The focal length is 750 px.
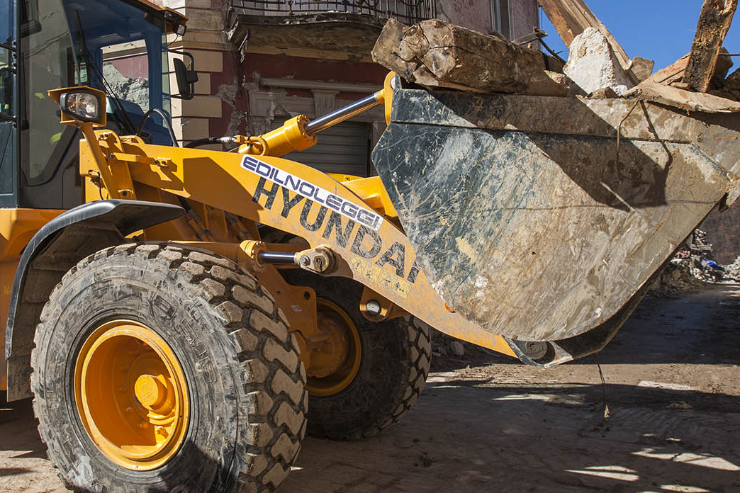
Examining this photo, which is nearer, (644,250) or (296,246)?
(644,250)

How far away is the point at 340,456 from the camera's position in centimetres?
462

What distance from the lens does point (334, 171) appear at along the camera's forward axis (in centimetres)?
1144

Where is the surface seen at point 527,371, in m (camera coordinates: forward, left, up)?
(8.25, -1.66, -1.33)

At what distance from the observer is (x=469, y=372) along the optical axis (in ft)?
26.6

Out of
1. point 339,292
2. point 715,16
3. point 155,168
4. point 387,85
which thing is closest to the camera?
point 715,16

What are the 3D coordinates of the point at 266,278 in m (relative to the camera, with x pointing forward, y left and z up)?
(3.84, 0.54, -0.16)

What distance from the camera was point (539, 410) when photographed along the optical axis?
6.20 m

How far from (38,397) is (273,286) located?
128 centimetres

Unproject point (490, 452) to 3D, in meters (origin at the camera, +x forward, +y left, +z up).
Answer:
(4.87, -0.75, -1.30)

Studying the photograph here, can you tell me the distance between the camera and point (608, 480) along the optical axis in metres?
4.35

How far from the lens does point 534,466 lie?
4578 mm

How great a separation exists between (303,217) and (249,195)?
0.37m

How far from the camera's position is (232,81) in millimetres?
10603

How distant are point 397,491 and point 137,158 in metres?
2.31

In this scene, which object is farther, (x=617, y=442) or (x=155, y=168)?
(x=617, y=442)

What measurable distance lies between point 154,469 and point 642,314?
38.1 feet

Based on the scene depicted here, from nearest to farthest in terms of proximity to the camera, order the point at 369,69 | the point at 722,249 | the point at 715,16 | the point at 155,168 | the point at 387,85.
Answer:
the point at 715,16 < the point at 387,85 < the point at 155,168 < the point at 369,69 < the point at 722,249

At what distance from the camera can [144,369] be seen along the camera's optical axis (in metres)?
3.58

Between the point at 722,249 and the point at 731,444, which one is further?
the point at 722,249

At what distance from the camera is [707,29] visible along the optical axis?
2760 millimetres

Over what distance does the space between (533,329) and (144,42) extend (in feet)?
12.1

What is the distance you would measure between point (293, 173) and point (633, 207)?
163 centimetres
